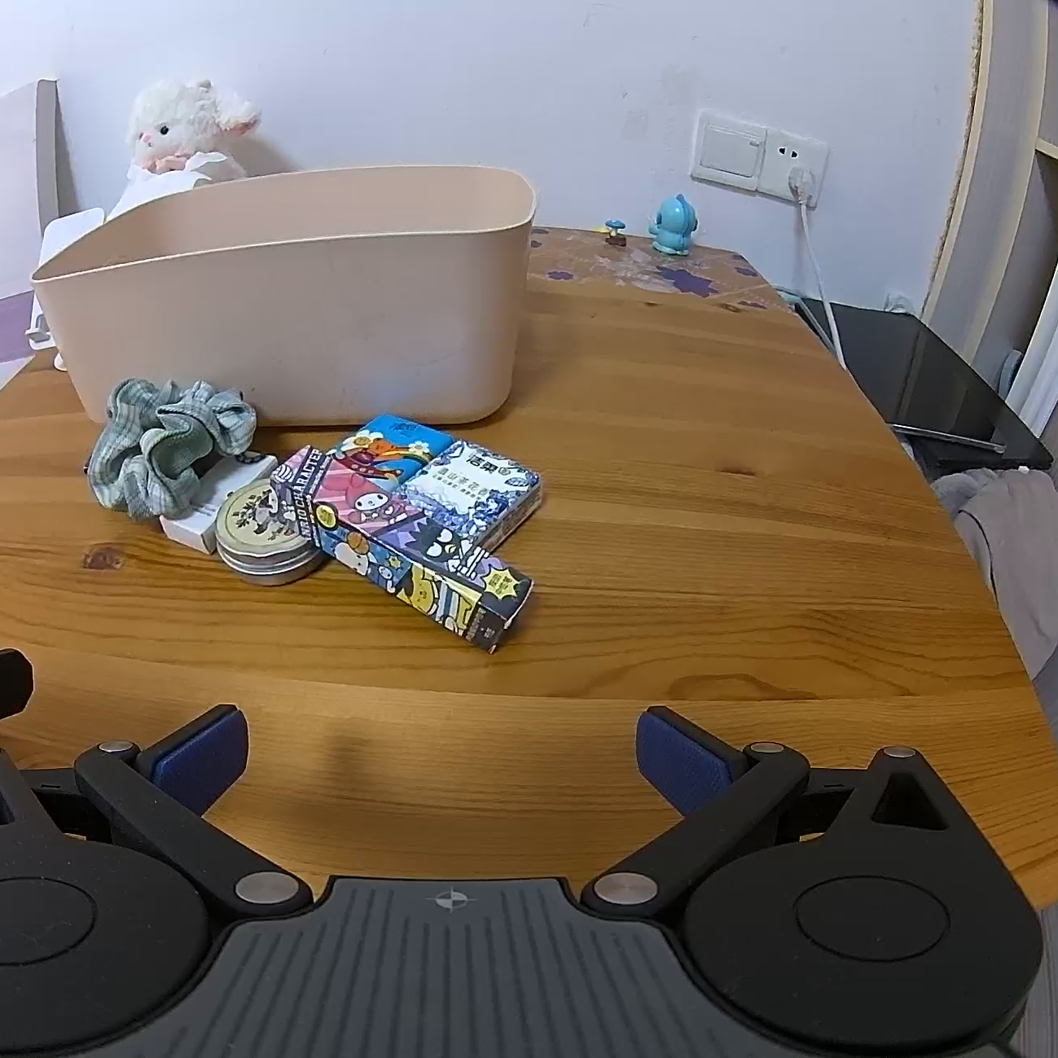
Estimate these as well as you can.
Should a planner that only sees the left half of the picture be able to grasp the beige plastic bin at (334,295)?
yes

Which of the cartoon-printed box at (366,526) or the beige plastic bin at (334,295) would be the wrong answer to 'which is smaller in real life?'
the beige plastic bin

